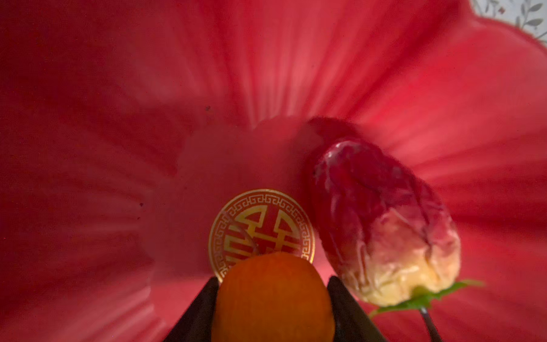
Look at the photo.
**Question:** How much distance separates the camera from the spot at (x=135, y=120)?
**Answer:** I'd say 3.6 inches.

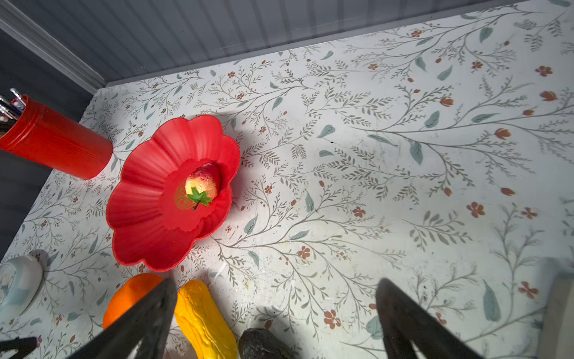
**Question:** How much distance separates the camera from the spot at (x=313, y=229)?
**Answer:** I'd say 11.2 inches.

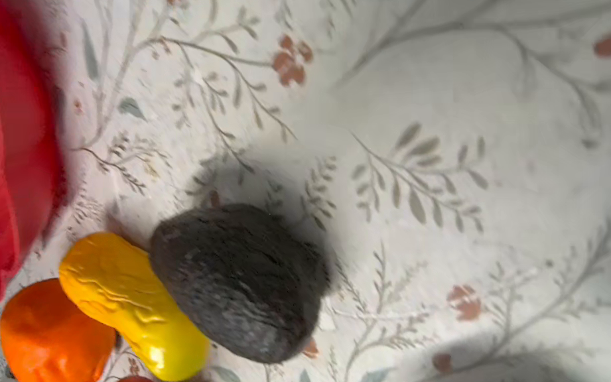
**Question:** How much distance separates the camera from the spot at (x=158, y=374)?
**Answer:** I'd say 8.4 inches.

